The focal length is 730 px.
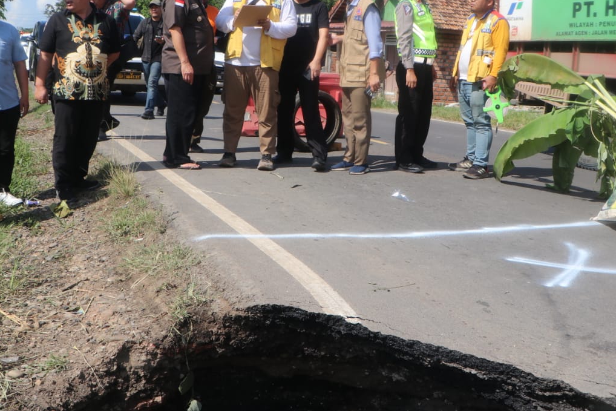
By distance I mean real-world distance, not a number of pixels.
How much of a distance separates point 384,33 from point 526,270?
25759 mm

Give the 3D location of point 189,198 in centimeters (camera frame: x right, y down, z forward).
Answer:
(-92, -5, 570)

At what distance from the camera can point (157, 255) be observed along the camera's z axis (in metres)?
4.23

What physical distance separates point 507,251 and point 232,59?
3.31m

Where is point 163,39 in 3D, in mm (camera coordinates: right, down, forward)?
(-1395, -1608, 7016)

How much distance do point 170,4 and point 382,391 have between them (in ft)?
13.8

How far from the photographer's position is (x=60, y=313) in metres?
3.72

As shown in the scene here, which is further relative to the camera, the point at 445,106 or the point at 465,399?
the point at 445,106

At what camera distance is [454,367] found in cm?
340

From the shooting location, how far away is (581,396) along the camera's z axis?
3174 millimetres

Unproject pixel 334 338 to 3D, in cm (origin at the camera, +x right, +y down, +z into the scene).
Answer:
(13, 65, 361)

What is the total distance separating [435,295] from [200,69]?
148 inches

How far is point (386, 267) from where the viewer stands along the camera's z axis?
14.6 feet

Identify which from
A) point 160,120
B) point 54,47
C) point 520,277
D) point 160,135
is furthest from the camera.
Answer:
point 160,120

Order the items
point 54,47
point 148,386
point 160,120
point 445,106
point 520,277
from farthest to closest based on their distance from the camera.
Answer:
point 445,106, point 160,120, point 54,47, point 520,277, point 148,386

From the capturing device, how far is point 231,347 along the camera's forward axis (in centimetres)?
362

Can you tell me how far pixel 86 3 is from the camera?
5830mm

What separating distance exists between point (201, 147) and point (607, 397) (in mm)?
6612

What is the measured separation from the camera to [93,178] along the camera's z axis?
6651 millimetres

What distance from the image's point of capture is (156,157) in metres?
7.92

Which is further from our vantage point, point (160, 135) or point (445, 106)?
point (445, 106)

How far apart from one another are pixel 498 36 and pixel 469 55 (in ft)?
1.12

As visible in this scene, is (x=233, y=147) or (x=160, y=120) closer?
(x=233, y=147)
